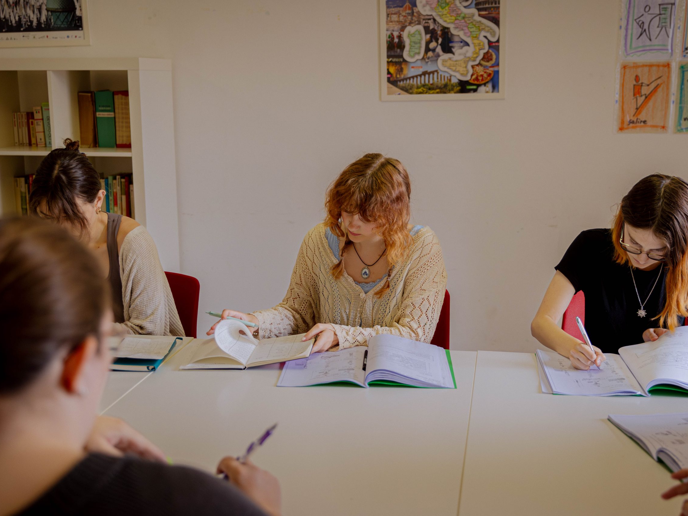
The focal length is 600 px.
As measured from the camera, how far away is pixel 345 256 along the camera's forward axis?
2.13 metres

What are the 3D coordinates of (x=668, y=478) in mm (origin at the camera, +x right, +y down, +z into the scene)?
(625, 425, 1144)

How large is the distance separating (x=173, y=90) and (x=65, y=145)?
2.25 feet

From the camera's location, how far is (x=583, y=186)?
9.12 feet

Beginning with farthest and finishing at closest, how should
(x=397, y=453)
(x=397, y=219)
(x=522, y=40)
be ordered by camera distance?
(x=522, y=40) > (x=397, y=219) > (x=397, y=453)

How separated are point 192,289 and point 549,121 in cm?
176

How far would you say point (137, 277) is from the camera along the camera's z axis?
2.11 m

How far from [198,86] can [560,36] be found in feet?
5.75

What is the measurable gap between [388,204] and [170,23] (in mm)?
1768

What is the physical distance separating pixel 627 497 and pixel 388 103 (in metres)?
2.18

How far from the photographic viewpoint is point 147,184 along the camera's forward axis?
2977mm

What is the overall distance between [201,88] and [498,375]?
7.10ft

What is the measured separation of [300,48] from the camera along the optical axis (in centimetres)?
293

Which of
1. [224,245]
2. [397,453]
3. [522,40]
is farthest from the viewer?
[224,245]

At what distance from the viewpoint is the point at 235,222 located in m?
3.18

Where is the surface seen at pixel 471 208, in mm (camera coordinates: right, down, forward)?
(621, -240, 2917)

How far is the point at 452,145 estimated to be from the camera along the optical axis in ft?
9.41

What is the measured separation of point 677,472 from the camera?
1.07 meters

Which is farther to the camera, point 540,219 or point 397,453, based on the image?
point 540,219

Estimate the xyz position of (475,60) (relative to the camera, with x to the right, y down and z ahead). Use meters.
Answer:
(0.61, -0.91, 2.76)

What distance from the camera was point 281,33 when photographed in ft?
9.64

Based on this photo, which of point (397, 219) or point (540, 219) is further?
point (540, 219)
